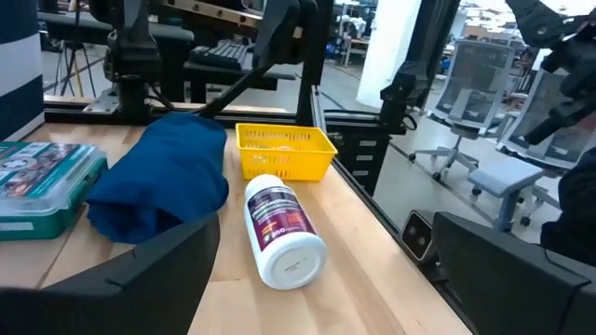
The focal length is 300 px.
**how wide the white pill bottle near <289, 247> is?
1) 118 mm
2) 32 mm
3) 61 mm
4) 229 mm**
3) 61 mm

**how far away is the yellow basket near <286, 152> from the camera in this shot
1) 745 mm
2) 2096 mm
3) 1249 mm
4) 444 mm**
4) 444 mm

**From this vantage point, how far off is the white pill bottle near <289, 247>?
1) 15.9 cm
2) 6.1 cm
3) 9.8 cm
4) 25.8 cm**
4) 25.8 cm

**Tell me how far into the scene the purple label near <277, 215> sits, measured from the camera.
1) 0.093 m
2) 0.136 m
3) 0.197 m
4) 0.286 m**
4) 0.286 m

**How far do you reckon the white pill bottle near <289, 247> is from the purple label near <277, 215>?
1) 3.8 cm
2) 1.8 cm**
1) 3.8 cm

